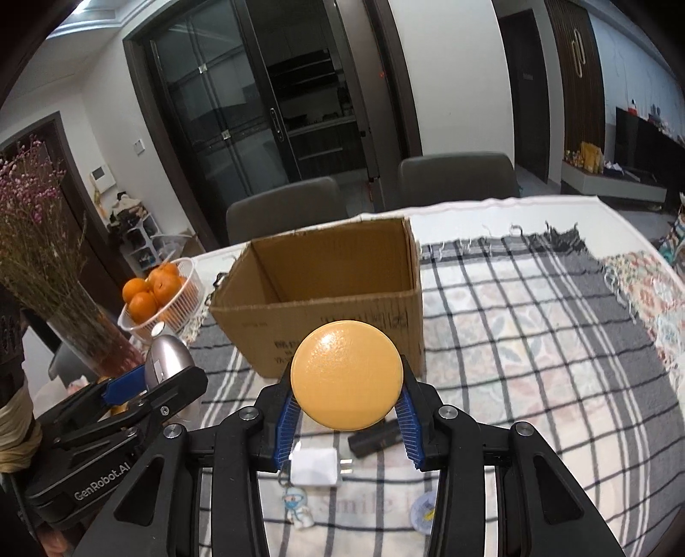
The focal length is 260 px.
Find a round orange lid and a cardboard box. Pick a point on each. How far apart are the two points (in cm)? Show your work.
Round orange lid: at (346, 370), depth ≈ 8.9 cm
Cardboard box: at (289, 285), depth ≈ 42.0 cm
Gap across the image ≈ 10.2 cm
Depth gap = 42.0 - 8.9 = 33.1 cm
Total distance = sqrt(gap across the image^2 + depth gap^2) = sqrt(10.2^2 + 33.1^2) = 34.6 cm
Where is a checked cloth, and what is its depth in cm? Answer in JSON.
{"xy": [529, 335], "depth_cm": 31.0}
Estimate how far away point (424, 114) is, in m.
1.097
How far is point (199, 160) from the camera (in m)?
1.377
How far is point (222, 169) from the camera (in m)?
1.441
